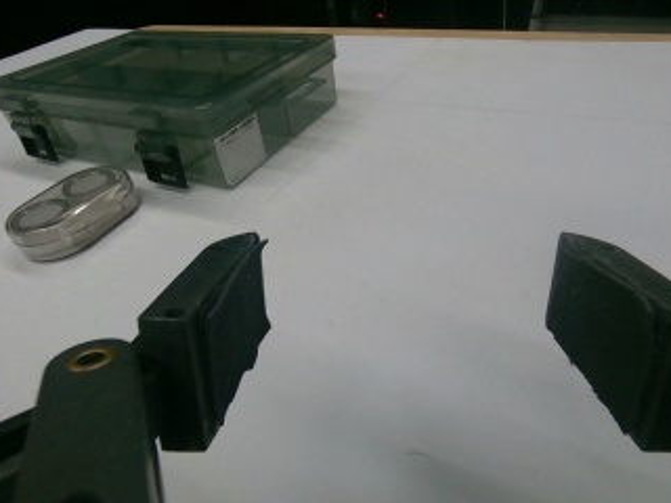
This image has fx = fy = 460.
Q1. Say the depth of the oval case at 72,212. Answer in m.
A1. about 0.230 m

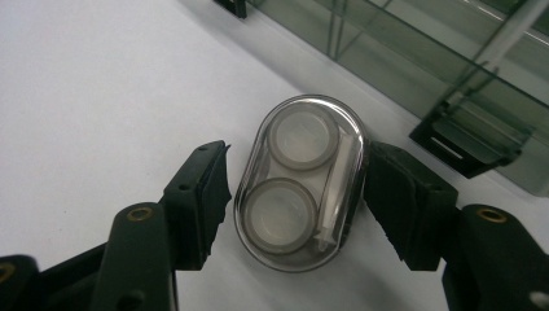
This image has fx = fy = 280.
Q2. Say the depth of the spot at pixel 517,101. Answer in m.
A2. about 0.073 m

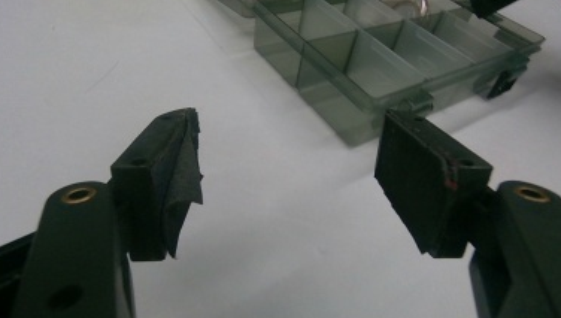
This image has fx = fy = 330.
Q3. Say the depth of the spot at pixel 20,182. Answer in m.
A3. about 0.159 m

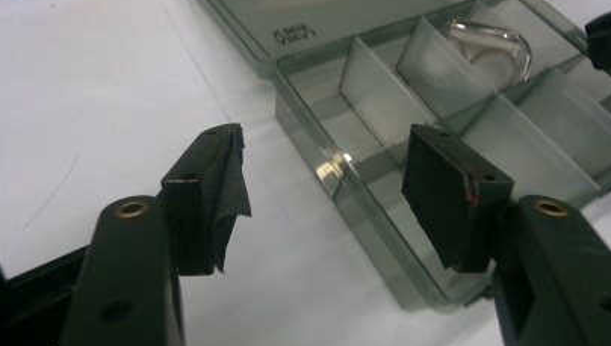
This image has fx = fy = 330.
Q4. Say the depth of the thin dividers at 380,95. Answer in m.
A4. about 0.175 m

